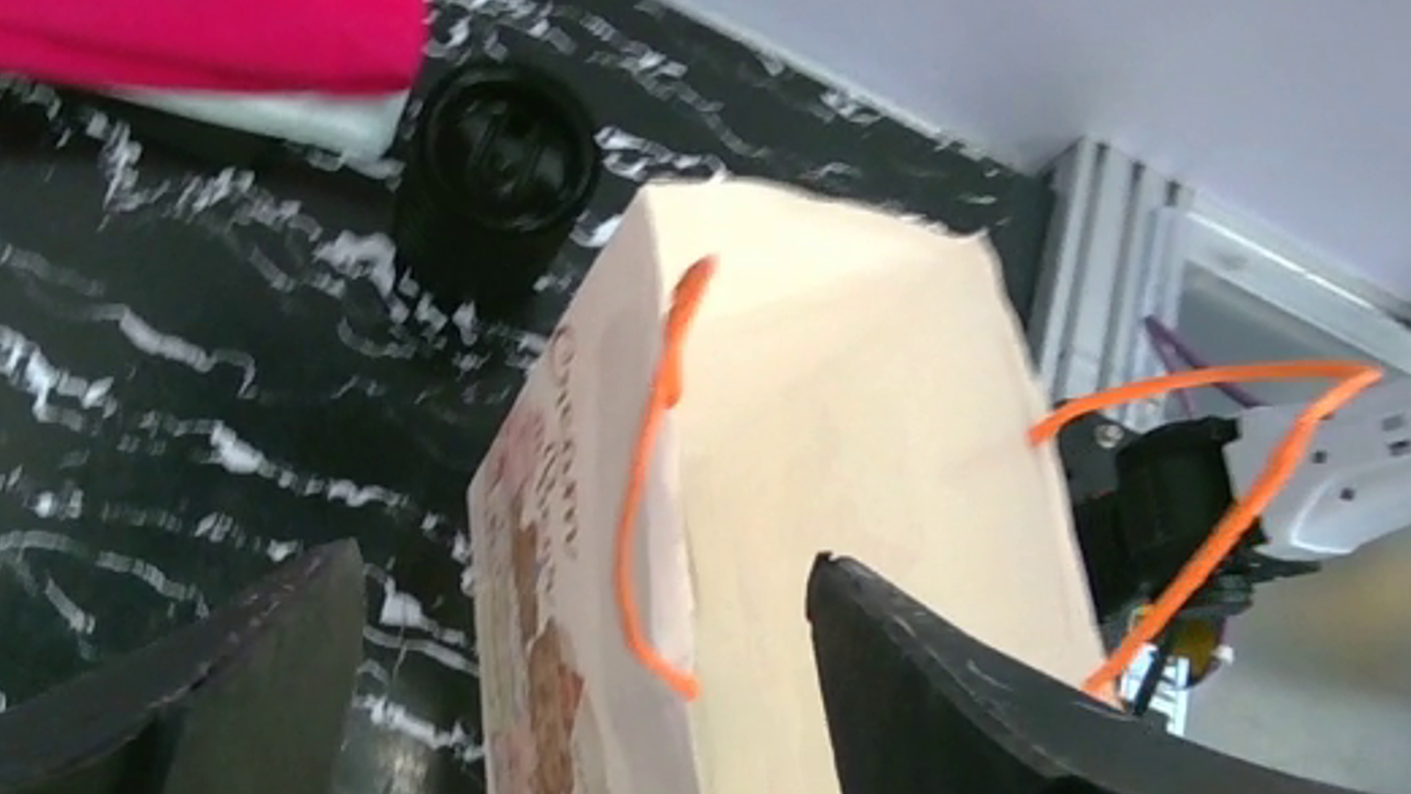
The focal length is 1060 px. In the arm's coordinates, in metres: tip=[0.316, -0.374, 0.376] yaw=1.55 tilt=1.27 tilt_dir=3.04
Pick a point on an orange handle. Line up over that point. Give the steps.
Orange handle: at (689, 681)
Going straight down, the gripper lands at: (385, 783)
Error right in the image ≈ 0.045 m
Error up in the image ≈ 0.002 m
Image right, in the arm's axes = (cos(yaw), sin(yaw)) = (cos(1.55), sin(1.55)) = (0.021, 1.000)
Image up, in the arm's axes = (-sin(yaw), cos(yaw)) = (-1.000, 0.021)
Move = error right × image right + error up × image up = 0.045 × (0.021, 1.000) + 0.002 × (-1.000, 0.021) = (-0.001, 0.045) m
New position = tip + move = (0.316, -0.374) + (-0.001, 0.045) = (0.315, -0.329) m
Distance to move = √((-0.001)² + 0.045²) = 0.045 m
Lined up to begin with (within 0.02 m)? 0.045 ≥ 0.02, so no
